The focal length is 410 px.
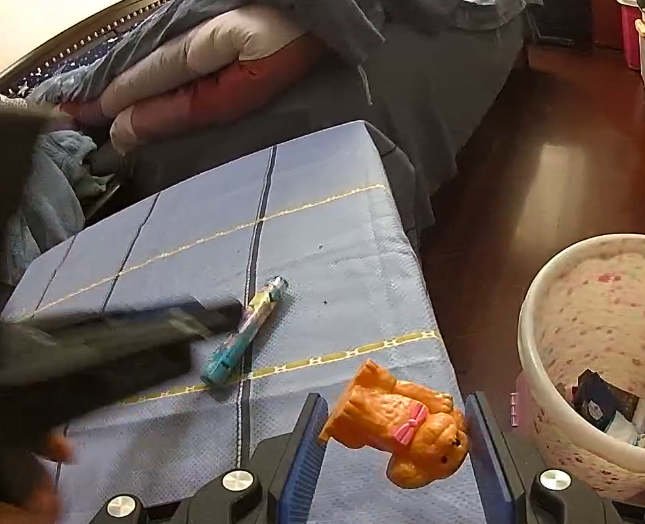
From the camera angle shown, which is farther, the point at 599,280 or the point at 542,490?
the point at 599,280

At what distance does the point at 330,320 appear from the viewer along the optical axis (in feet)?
0.76

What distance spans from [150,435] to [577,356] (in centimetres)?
45.1

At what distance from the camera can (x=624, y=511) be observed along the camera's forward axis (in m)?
0.05

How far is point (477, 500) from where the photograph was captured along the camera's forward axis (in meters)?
0.13

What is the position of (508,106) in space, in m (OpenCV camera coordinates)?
(0.742, -0.671, 1.465)

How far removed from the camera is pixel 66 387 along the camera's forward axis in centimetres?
9.7

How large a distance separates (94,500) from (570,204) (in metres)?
1.17

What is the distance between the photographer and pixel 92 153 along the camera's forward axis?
834mm

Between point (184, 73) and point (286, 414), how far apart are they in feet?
1.93

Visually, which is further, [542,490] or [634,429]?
[634,429]

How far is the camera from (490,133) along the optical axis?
4.375 feet

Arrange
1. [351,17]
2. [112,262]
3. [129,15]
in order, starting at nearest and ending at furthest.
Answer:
[112,262]
[351,17]
[129,15]

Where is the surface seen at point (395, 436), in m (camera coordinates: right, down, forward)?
(0.018, 0.046, 0.098)

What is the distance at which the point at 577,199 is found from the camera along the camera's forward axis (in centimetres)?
96.0

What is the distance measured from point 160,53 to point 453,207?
84.2cm

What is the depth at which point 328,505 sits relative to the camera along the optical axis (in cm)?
15.2

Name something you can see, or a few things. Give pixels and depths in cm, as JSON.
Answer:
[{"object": "white speckled bin", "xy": [640, 349], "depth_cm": 34.7}, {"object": "orange plastic toy dog", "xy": [407, 431], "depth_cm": 9.9}]
